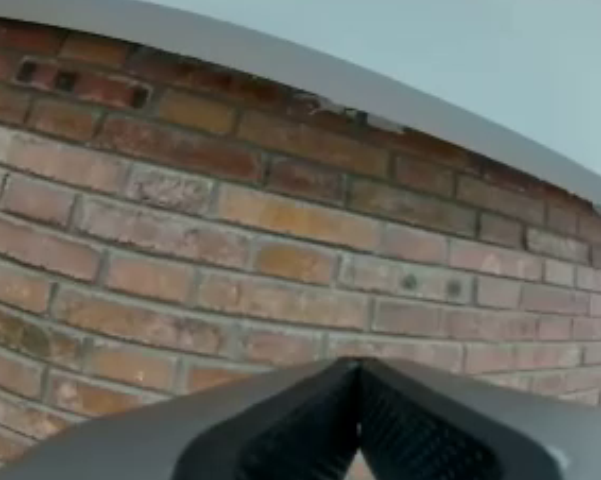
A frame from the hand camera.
Q: Could you figure out which of pixel <536, 296> and pixel <170, 319> is farther away?
A: pixel <536, 296>
Q: Could you figure out which of pixel <459, 289> and pixel <170, 296> is farther away?
A: pixel <459, 289>
Q: What's the depth to pixel <406, 343>?
A: 45.6cm
Q: Could you estimate how far pixel <364, 289> is from the camera?
A: 44.9cm
Q: How distant is pixel <170, 296> from pixel <459, 289>?
A: 42.5cm
